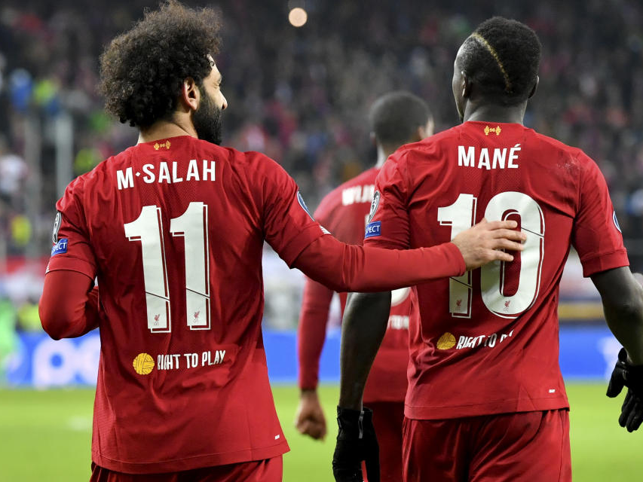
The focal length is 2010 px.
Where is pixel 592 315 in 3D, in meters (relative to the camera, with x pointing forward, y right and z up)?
(32.92, 4.43, -1.22)

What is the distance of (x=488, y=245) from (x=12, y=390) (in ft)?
84.4

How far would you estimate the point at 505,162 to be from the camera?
6.39m

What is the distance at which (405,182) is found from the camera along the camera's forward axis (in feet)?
21.4

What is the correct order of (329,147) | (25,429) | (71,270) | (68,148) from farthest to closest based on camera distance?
1. (329,147)
2. (68,148)
3. (25,429)
4. (71,270)

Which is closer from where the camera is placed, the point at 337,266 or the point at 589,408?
the point at 337,266

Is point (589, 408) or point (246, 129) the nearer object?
point (589, 408)

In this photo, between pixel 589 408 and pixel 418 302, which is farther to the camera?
pixel 589 408

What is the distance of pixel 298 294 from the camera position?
32.8m

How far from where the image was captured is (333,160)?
43.3 m

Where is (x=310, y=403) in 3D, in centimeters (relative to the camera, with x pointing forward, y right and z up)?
(971, -5, -79)

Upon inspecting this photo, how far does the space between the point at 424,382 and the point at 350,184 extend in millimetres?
3444

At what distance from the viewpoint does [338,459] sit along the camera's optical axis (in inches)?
273

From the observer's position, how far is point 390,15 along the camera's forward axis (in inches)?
2116

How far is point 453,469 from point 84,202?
4.74 feet

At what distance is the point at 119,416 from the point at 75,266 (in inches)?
18.0

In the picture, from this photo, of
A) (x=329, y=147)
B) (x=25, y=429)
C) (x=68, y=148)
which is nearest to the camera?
(x=25, y=429)

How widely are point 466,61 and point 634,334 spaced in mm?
1074

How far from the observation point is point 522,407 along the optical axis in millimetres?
6158

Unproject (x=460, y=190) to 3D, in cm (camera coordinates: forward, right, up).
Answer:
(640, 44, 16)

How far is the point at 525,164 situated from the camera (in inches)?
250

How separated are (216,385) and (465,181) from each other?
1173 millimetres

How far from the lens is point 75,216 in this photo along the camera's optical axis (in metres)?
5.84
